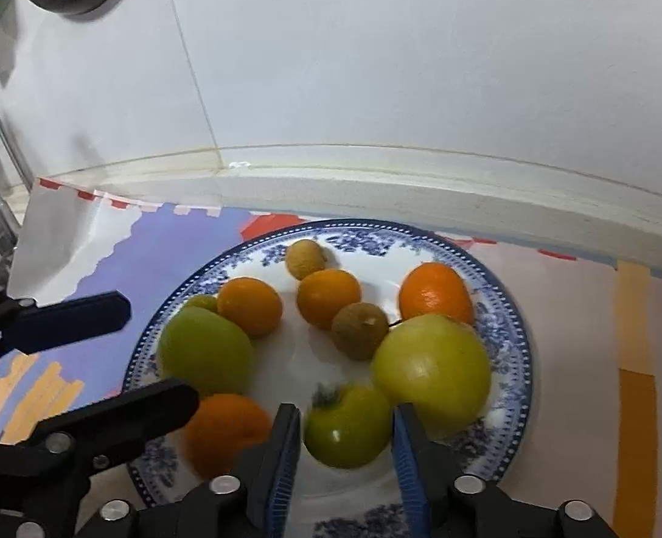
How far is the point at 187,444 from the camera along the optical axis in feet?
0.405

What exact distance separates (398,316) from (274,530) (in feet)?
0.481

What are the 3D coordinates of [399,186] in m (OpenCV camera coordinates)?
(0.044, -0.055, 0.239)

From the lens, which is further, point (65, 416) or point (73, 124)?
point (73, 124)

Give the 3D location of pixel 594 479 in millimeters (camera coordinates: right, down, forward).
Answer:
(114, 88, 113)

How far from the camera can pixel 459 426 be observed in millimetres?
129

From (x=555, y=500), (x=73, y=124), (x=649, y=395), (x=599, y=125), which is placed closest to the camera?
(x=555, y=500)

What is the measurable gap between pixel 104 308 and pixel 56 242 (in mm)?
304

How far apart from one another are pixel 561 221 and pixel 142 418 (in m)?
0.233

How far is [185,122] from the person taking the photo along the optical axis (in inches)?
11.72

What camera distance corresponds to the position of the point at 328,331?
0.204m

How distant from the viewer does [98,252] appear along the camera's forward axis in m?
0.346

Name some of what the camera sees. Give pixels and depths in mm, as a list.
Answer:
- small green fruit [347,427]: 98 mm
- blue-and-white plate [504,333]: 170 mm
- big yellow-green apple [432,372]: 126 mm

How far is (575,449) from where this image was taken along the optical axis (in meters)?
0.127

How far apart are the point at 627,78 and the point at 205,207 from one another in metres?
0.339

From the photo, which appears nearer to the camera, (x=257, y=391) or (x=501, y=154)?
(x=257, y=391)

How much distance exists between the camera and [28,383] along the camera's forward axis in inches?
8.63

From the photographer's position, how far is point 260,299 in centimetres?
19.8
